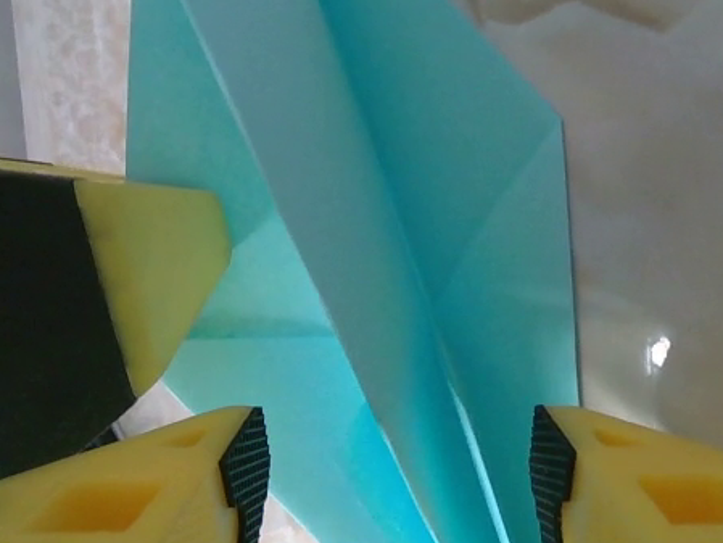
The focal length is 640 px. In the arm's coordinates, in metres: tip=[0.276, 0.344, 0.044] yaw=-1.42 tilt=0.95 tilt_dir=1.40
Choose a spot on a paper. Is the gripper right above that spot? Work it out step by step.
Paper: pixel (380, 158)
Going straight down, the gripper lands at: (546, 373)
Gap right in the image ≈ -0.045 m
Gap up in the image ≈ 0.034 m
Image right, in the arm's axes = (cos(yaw), sin(yaw)) = (cos(-1.42), sin(-1.42)) = (0.150, -0.989)
Image up, in the arm's axes = (-sin(yaw), cos(yaw)) = (0.989, 0.150)
Move = gap right × image right + gap up × image up = -0.045 × (0.150, -0.989) + 0.034 × (0.989, 0.150) = (0.027, 0.050) m
Goal = tip + move = (0.276, 0.344) + (0.027, 0.050) = (0.303, 0.394) m
Distance to move = √(0.027² + 0.050²) = 0.057 m
Lined up (within 0.02 m)? 0.057 ≥ 0.02, so no
